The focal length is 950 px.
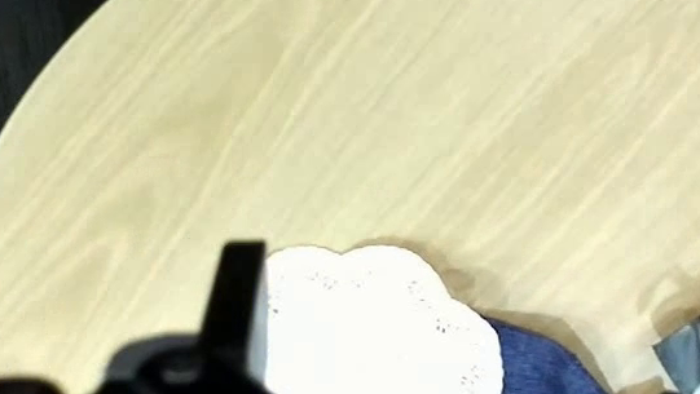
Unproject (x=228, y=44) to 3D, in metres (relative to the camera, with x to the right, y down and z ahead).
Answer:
(-0.082, -0.103, 0.637)

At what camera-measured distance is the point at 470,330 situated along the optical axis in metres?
0.699

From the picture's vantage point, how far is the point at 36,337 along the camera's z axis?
2.414 ft

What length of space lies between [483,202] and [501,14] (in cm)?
13.7

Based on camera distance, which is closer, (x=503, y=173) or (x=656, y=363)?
(x=503, y=173)

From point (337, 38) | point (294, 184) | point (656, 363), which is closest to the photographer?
point (337, 38)

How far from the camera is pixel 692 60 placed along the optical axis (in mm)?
639

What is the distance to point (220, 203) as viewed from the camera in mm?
686

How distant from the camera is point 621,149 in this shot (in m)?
0.666

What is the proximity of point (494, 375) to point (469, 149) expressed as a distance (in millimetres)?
170

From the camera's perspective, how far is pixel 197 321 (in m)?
0.727

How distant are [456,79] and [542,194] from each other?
0.354 ft

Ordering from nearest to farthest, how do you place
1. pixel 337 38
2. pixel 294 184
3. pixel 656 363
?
pixel 337 38 → pixel 294 184 → pixel 656 363

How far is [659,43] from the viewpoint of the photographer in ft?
2.082

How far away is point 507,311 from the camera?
0.721 metres

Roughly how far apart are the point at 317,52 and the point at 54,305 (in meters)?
0.285

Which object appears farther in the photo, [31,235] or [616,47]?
[31,235]

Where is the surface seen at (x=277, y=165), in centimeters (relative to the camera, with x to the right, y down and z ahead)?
(-5.2, -2.2, 67.4)

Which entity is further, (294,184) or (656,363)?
(656,363)

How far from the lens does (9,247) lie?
2.308ft

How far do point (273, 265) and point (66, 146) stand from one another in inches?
6.73

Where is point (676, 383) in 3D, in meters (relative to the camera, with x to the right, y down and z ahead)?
(0.230, 0.131, 0.678)

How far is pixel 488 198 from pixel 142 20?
0.271 meters
